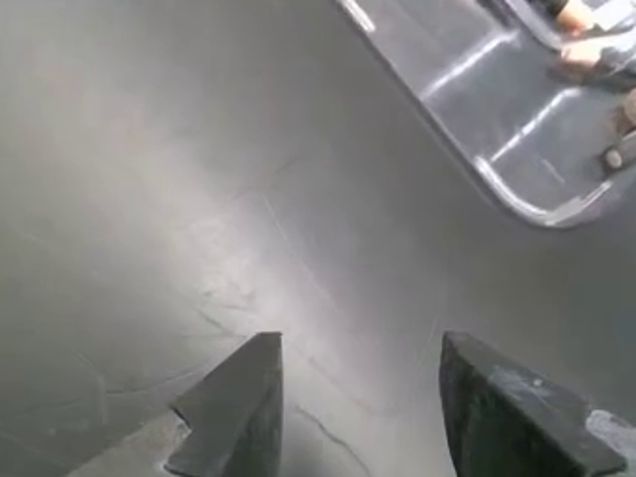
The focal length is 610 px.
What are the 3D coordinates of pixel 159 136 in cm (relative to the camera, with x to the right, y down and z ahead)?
(-5.4, -3.5, 20.6)

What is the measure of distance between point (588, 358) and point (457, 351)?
0.139 meters

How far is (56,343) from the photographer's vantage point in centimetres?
17.6

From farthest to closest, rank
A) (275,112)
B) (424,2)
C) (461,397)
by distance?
(424,2)
(275,112)
(461,397)

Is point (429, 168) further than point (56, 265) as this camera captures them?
Yes

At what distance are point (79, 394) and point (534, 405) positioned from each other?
139mm

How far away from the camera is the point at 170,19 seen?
223 millimetres

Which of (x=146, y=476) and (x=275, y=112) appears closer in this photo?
(x=146, y=476)

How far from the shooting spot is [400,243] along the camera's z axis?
0.697 ft

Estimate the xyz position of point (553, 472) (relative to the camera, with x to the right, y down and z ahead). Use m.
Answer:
(0.026, 0.026, 0.066)

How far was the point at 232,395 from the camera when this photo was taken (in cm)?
7.8

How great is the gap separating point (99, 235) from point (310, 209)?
70 millimetres

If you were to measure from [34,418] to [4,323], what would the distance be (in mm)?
30

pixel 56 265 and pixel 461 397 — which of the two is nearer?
pixel 461 397

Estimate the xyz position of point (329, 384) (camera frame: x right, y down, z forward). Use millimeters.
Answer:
(3, 46, 190)

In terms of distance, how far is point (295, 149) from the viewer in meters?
0.216

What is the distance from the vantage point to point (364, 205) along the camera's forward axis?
21.4 cm

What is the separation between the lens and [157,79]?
0.213 m

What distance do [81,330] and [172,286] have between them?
0.030 m

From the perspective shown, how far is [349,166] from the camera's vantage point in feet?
0.716

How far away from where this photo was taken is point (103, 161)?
0.199 metres

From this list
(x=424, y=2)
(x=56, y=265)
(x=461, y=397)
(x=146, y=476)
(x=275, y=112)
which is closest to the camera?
(x=146, y=476)
